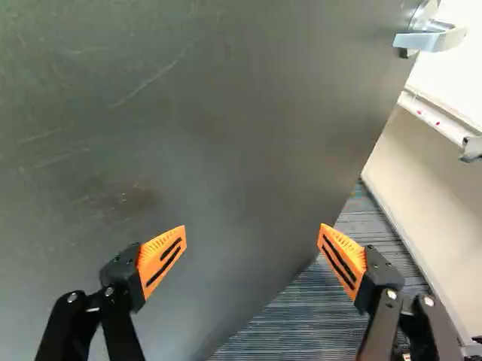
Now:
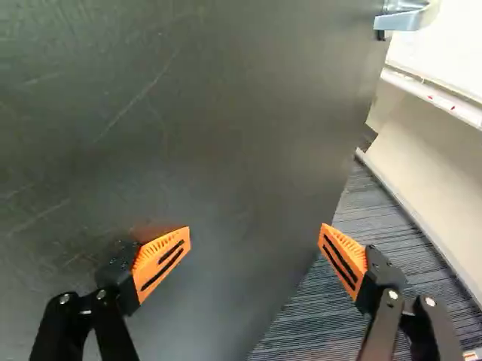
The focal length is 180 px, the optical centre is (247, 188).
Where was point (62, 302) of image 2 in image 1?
on the gripper
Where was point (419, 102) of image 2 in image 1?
[408, 116]
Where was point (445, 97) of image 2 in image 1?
[433, 113]
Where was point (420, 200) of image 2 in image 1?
[403, 209]
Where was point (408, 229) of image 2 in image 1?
[389, 236]
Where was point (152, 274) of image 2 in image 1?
moved
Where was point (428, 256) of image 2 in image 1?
[405, 262]
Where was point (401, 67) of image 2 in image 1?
hidden
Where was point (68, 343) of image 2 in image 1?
on the gripper
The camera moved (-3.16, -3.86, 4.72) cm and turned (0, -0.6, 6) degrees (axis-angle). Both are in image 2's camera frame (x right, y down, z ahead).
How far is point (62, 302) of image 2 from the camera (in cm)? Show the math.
Match in image 1: it moves with the camera, so can't triangulate
Depth ≈ 9.7 cm
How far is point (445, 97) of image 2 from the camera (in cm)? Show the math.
Match in image 1: (433, 113)
Lens distortion: too large to triangulate
Depth ≈ 70.4 cm
